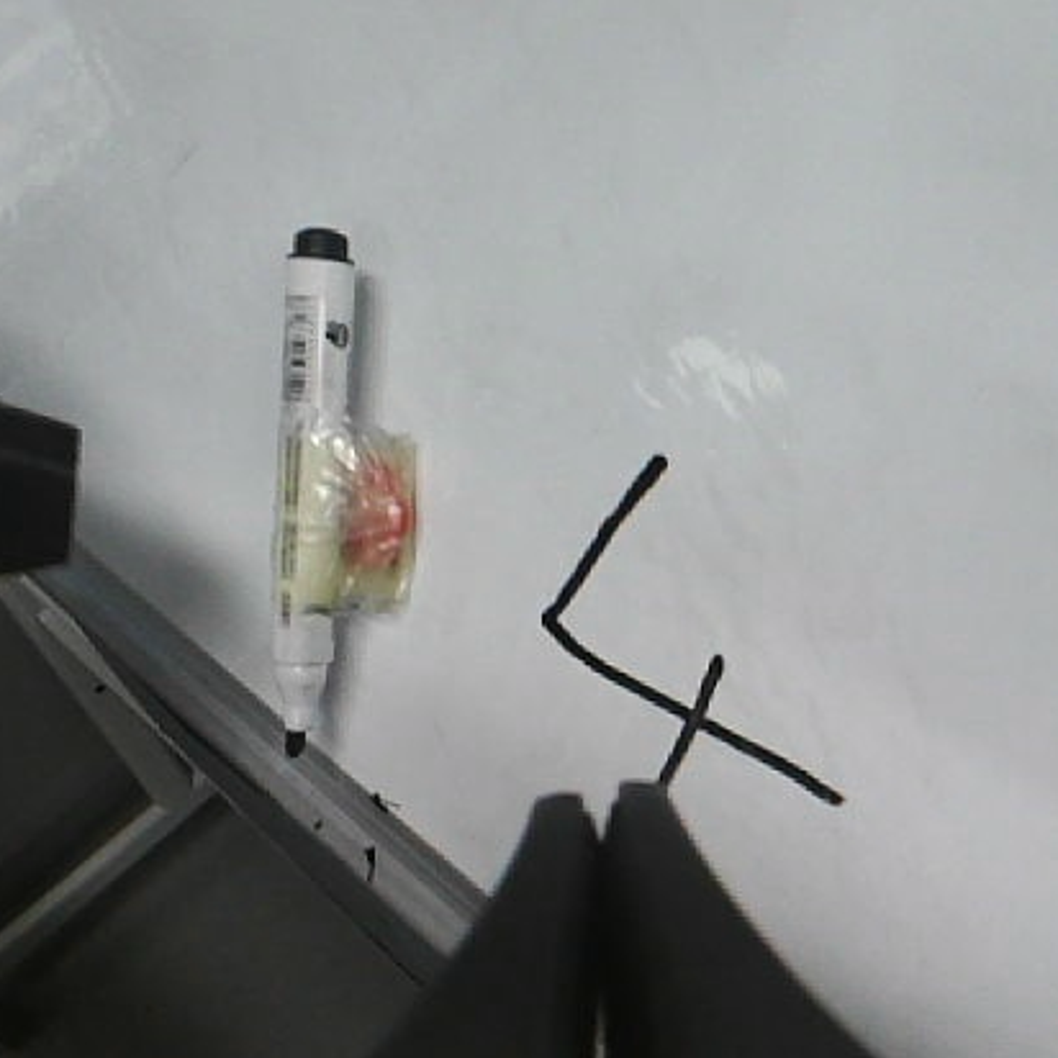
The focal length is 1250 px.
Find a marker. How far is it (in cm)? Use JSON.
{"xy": [317, 270], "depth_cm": 30.2}
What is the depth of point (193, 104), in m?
0.362
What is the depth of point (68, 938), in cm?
125.2
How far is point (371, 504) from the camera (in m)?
0.312
